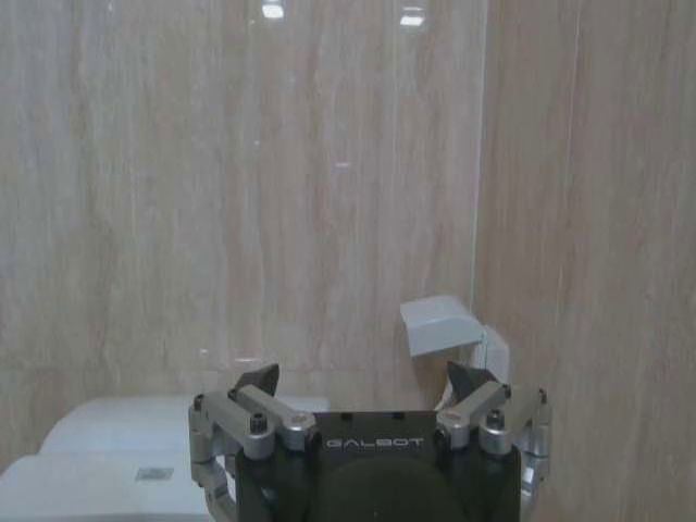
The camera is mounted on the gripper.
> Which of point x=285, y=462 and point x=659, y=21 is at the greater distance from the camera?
point x=659, y=21
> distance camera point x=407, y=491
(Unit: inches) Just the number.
4.1
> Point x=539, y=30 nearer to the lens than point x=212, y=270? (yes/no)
yes
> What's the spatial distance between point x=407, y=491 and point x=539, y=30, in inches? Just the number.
19.5
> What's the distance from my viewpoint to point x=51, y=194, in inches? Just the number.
23.7
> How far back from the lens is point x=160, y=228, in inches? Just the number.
24.2
